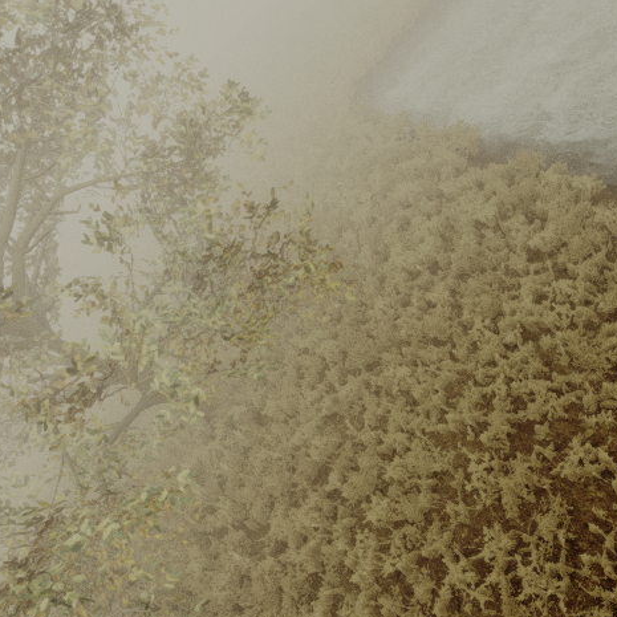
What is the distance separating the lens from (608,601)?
450cm

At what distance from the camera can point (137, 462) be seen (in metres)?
12.3

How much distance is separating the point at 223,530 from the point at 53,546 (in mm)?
4511

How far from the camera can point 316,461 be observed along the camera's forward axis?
26.8ft

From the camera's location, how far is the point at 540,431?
6.01 metres

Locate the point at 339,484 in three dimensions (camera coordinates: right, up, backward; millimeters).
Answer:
(567, -3160, -7508)

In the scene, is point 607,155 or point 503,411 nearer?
point 503,411

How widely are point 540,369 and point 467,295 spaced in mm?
1849

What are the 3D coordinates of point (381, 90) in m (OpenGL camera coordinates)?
(2.89, 8.45, -16.54)

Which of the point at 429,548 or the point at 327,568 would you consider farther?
the point at 327,568

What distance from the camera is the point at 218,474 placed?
10.00 m

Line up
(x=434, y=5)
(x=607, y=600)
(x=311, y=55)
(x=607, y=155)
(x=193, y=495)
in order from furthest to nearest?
(x=311, y=55)
(x=434, y=5)
(x=193, y=495)
(x=607, y=155)
(x=607, y=600)

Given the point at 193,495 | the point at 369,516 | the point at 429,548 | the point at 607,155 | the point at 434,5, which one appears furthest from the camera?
the point at 434,5

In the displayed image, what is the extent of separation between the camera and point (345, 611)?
624 centimetres

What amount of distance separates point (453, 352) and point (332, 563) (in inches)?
159

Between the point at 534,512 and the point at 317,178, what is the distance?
12069 millimetres

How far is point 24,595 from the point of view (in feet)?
14.2

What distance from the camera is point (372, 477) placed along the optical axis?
7.04 meters

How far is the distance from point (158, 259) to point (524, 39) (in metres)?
12.4

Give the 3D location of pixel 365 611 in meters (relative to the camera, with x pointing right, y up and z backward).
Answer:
(0.81, -4.24, -5.82)

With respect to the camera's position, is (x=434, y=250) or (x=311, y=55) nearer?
(x=434, y=250)

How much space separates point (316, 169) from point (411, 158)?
479 centimetres
